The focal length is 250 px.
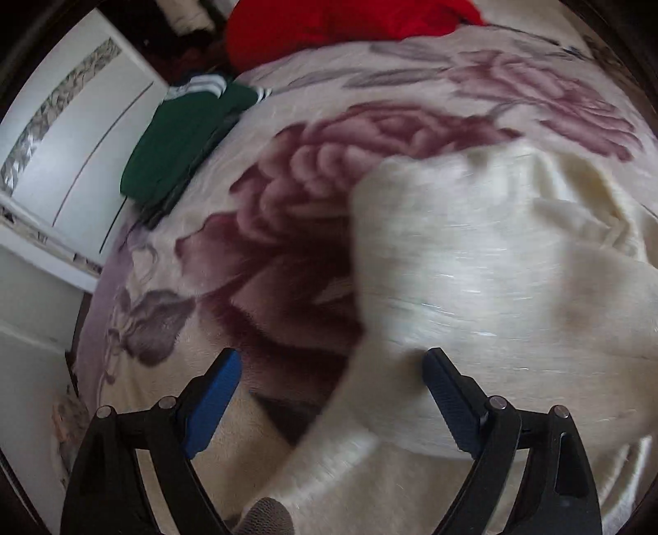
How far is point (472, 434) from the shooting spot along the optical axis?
0.201ft

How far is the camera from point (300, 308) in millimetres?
231

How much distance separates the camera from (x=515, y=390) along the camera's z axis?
0.118 m

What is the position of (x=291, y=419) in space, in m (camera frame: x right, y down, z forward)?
(-0.034, 0.121, 0.193)

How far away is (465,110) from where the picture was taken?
0.881 feet

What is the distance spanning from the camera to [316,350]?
21.1cm

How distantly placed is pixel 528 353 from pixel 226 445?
0.274m

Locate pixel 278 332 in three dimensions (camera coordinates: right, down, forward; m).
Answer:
(-0.049, 0.050, 0.228)

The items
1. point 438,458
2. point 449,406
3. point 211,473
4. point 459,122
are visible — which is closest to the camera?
point 449,406

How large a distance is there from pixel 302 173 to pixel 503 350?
0.943 feet

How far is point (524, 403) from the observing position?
11.2 cm

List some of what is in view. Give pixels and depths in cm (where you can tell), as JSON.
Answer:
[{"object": "white cabinet", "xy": [69, 136]}, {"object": "red garment", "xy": [337, 24]}, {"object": "cream-white garment", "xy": [472, 263]}, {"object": "floral blanket", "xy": [287, 214], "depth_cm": 27.9}]

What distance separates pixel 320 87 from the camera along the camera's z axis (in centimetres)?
38.7

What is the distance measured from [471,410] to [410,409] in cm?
6.5

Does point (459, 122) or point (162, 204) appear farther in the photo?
point (162, 204)

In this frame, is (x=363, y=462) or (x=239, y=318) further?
(x=239, y=318)

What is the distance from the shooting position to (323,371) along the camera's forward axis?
0.663 feet

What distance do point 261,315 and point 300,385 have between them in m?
0.080
